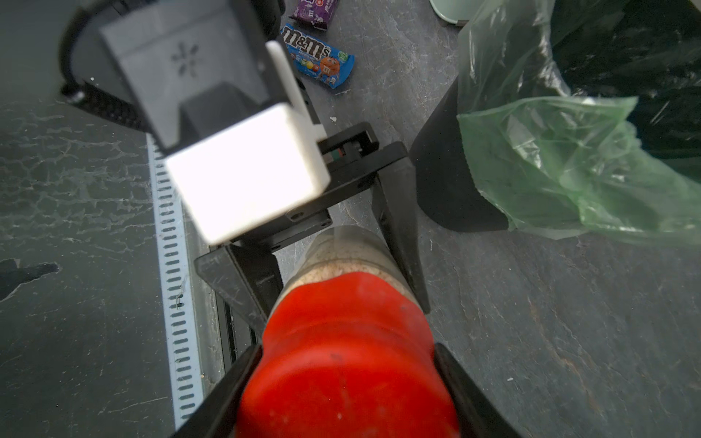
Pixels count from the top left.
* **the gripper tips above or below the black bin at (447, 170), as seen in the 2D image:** below
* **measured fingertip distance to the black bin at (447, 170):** 21.5 centimeters
